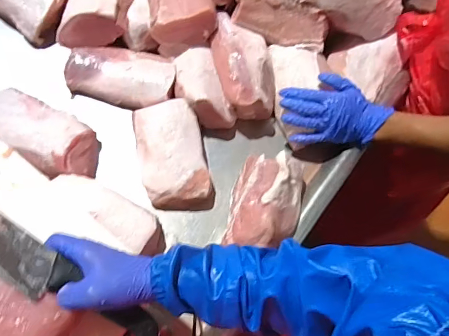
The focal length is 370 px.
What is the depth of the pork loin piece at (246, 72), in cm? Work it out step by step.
Edges: (223, 12), (245, 120)
Actual size ≈ 19.3 cm
Size in pixels = sqrt((245 - 223)^2 + (120 - 12)^2) = 110 px
Depth = focal length * actual size / size in pixels = 370 * 19.3 / 110 = 64.9 cm
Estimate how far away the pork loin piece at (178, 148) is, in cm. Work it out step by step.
Edges: (160, 102), (185, 211)
Actual size ≈ 18.8 cm
Size in pixels = sqrt((185 - 160)^2 + (211 - 102)^2) = 112 px
Depth = focal length * actual size / size in pixels = 370 * 18.8 / 112 = 62.1 cm
